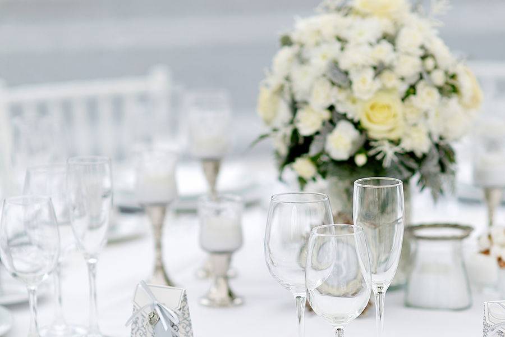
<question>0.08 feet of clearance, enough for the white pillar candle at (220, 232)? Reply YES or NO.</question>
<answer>NO</answer>
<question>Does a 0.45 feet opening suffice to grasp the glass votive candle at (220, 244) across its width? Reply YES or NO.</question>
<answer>YES</answer>
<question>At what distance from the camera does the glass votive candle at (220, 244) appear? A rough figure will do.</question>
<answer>6 feet</answer>
